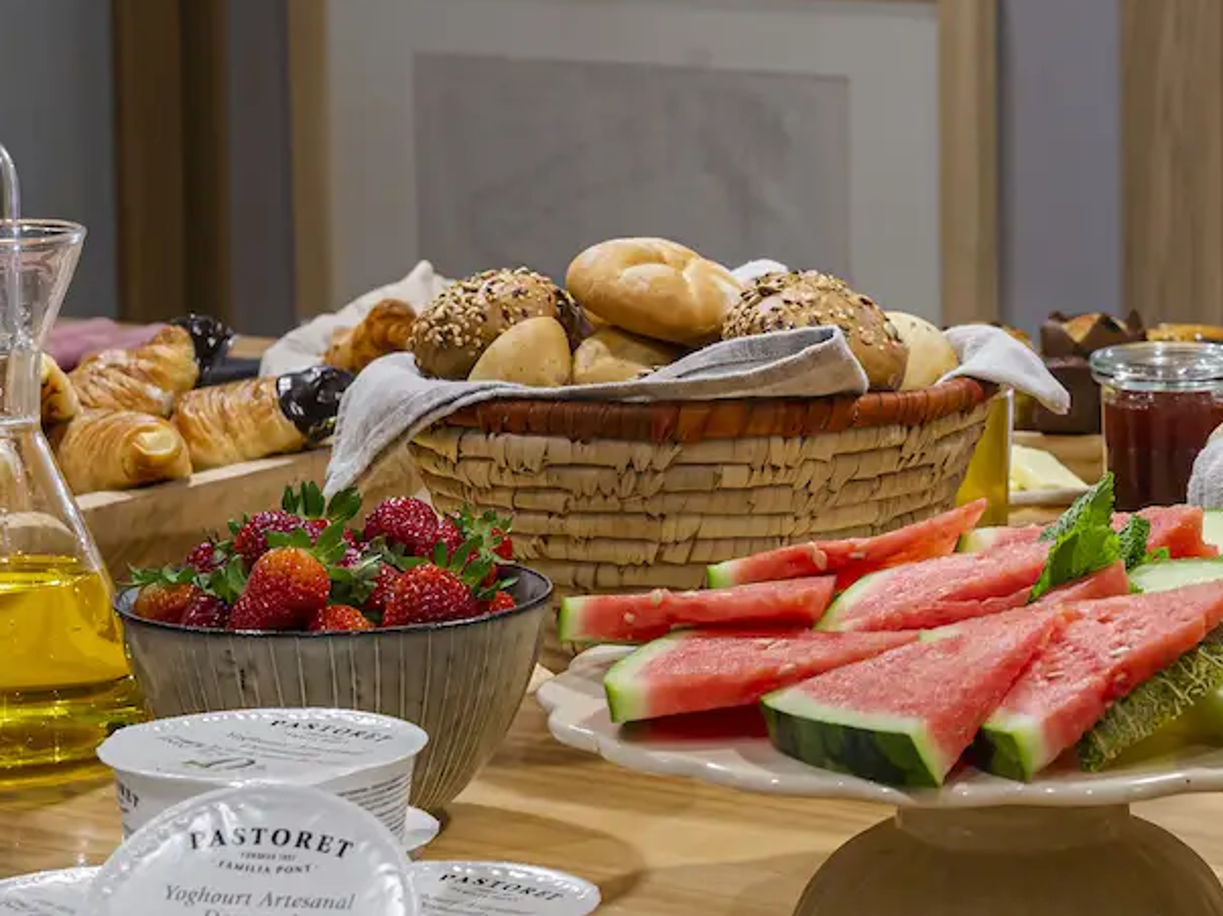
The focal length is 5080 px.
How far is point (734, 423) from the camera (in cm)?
191.0
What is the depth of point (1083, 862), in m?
1.597
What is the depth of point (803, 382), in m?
1.928
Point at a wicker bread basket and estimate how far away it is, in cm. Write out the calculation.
Position in the image: (701, 474)
Edges: (435, 494), (968, 453)
Apparent size = √((968 − 435)² + (494 − 453)²) = 535 px
Physical size ≈ 20.1 cm
Depth = focal length × physical size ÷ apparent size = 5080 × 20.1 ÷ 535 = 190.9 cm
